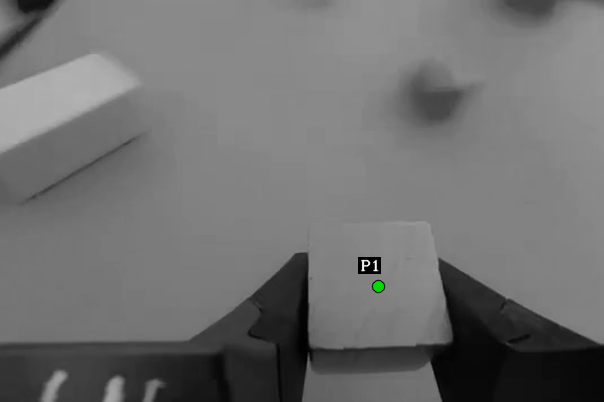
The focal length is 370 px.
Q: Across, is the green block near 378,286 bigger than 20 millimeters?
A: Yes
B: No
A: A
